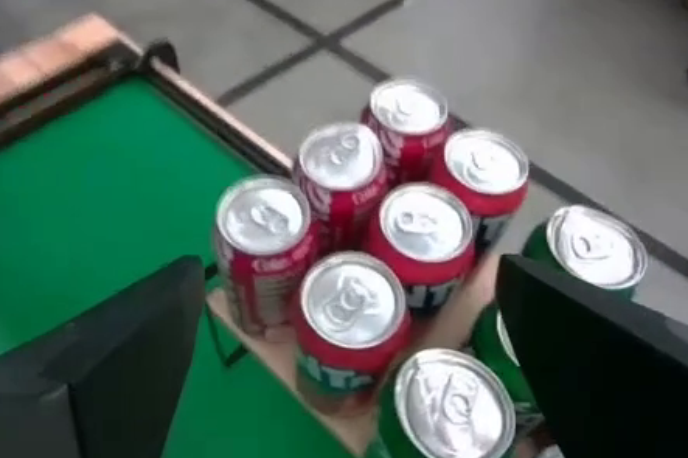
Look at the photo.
If rows were numbered upward starting from the bottom edge, which of the silver lid at x=452, y=398 or the red cola can at x=266, y=230 would be in a higher-numbered row? Answer in JSON. -> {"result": "the red cola can"}
To close the gap between the red Coca-Cola can at x=404, y=114 and the red cola can at x=266, y=230 by moving only the red Coca-Cola can at x=404, y=114, which way should the arm slide it in the image, left or right? Answer in JSON. -> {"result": "left"}
To make space for a caption beside the green can at x=584, y=242, away from the red cola can at x=266, y=230, should the image be padded on the right or left edge? Answer in JSON. -> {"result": "right"}
